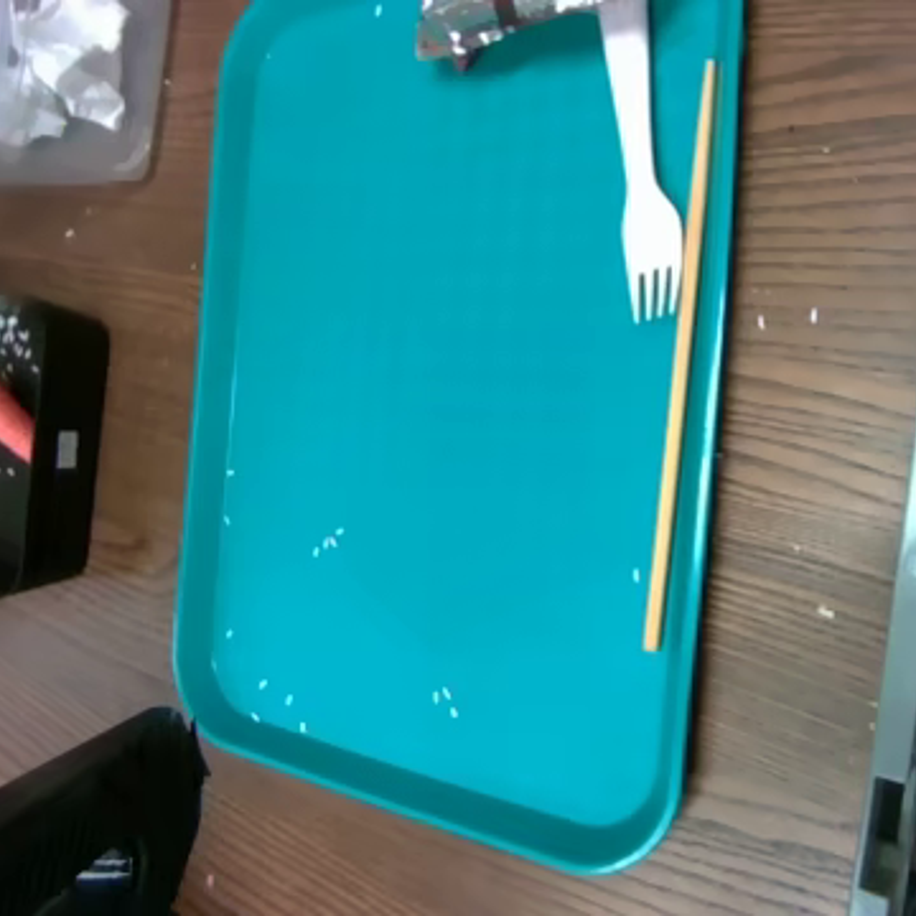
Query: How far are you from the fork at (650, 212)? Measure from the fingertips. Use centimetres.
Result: 27.7
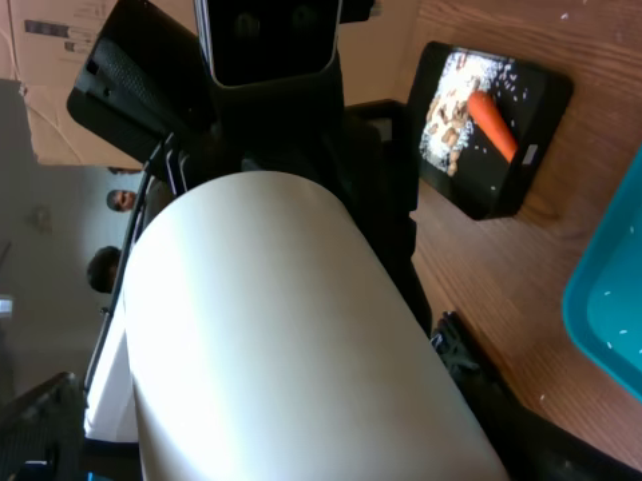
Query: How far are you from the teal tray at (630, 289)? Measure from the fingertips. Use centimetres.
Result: 43.6
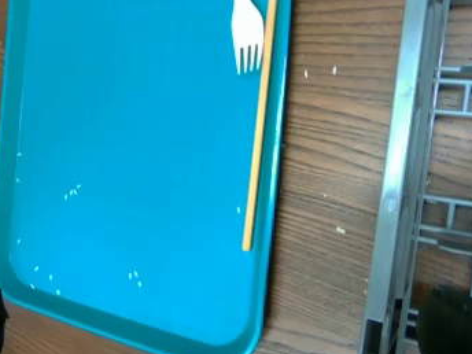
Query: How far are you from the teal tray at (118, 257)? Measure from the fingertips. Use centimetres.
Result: 31.6
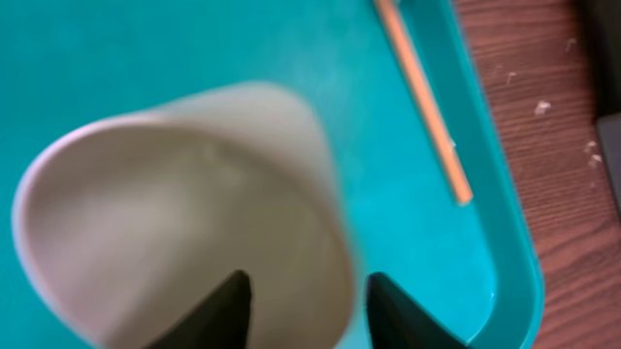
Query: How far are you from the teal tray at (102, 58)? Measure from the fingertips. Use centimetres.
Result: 14.2
